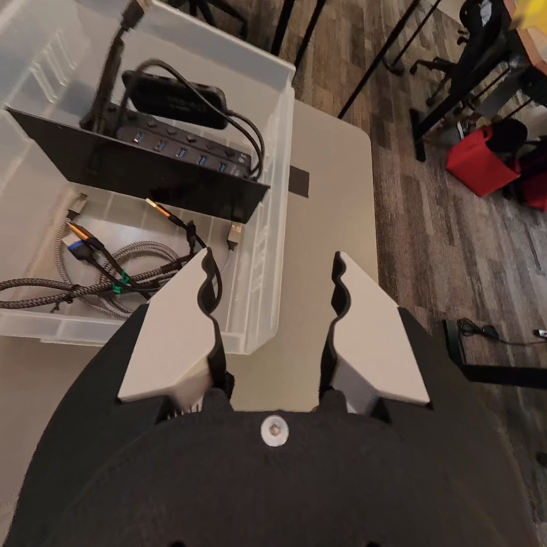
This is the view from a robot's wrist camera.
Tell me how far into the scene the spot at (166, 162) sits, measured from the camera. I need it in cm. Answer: 19.7 centimetres
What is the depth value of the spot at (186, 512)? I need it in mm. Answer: 39 millimetres
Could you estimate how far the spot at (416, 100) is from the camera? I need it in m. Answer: 2.099 metres
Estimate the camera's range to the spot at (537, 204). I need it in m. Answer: 2.137 metres
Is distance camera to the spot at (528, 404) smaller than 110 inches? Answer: yes
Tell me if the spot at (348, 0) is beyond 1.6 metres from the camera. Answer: yes
